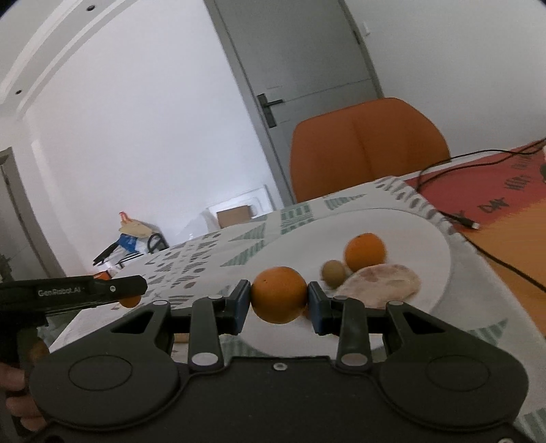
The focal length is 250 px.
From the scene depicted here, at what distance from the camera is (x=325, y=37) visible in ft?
4.335

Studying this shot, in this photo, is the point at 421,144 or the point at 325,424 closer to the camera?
the point at 325,424

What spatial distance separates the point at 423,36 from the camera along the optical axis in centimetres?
70.8

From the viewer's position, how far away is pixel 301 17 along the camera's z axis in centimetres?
126.7

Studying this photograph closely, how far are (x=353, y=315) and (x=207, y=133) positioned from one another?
5.773ft

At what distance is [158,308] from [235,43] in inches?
70.82

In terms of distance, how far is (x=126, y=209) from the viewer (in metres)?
1.866

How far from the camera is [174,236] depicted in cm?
193.2

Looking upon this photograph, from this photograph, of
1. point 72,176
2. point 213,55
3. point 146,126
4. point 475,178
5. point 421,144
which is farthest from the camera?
point 72,176

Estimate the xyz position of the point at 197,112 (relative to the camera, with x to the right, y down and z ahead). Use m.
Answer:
(-0.575, -0.783, 1.565)

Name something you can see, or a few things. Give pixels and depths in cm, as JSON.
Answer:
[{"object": "round white plate", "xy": [440, 269], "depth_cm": 16.5}, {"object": "larger round orange", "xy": [279, 295], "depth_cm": 12.2}]

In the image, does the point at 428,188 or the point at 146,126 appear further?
the point at 146,126

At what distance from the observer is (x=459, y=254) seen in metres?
0.198

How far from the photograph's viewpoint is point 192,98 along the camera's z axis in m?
1.526

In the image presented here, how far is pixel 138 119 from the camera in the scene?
1.581 meters

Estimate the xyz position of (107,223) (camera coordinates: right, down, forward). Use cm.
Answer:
(-156.0, -2.8, 191.8)

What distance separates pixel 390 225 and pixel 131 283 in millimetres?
255

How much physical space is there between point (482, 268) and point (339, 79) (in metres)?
1.623
